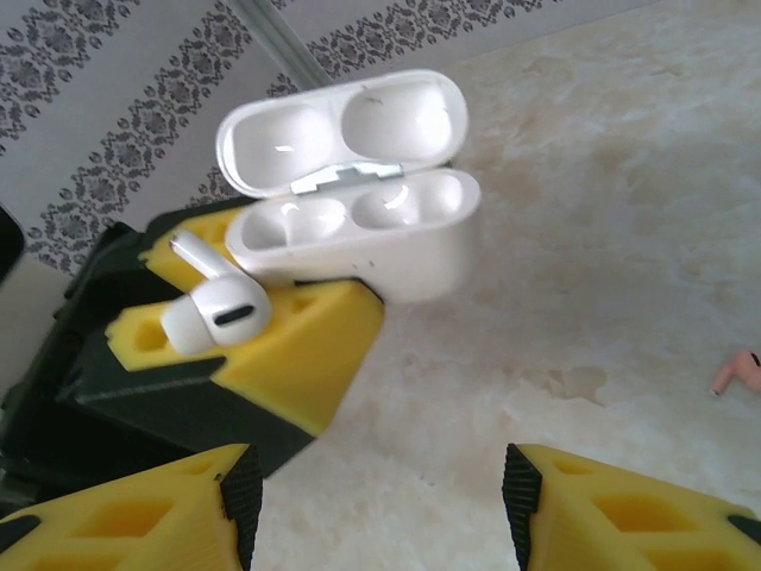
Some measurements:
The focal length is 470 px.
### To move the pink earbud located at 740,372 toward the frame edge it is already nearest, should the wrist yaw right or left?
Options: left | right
left

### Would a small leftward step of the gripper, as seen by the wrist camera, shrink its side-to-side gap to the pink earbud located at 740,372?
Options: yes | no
no

